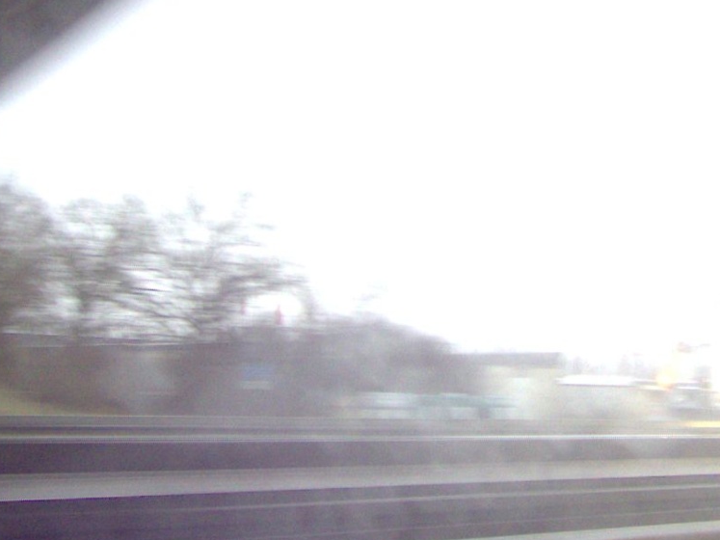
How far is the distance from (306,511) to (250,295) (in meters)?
28.9

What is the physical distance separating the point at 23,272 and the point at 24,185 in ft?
11.1

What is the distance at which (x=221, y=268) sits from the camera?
1705 inches

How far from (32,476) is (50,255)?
1293 inches

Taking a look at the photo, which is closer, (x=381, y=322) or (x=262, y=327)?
(x=262, y=327)

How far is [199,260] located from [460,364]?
1278 cm

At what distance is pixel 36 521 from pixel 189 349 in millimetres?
29544

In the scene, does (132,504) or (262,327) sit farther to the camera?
(262,327)

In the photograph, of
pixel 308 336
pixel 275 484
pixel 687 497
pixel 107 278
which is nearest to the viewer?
pixel 275 484

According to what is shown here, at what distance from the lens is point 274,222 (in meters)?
49.6

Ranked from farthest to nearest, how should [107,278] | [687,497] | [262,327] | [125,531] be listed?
[107,278]
[262,327]
[687,497]
[125,531]

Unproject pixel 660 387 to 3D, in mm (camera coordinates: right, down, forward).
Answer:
(14075, 5330, 44843)

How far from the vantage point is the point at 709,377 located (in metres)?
79.4

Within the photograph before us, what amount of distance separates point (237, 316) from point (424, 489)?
27.6m

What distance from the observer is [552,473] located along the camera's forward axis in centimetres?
864

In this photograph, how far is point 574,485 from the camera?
810 cm

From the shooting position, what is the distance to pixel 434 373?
41.2 meters

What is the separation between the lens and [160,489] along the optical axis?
6553 millimetres

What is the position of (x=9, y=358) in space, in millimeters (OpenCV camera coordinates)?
(-14126, 3388, 37449)

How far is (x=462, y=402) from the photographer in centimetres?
3718

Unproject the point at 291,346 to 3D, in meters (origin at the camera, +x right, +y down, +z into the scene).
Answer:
(-2.55, 2.73, 34.99)

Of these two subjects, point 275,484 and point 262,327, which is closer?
point 275,484

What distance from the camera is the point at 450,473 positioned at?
750cm
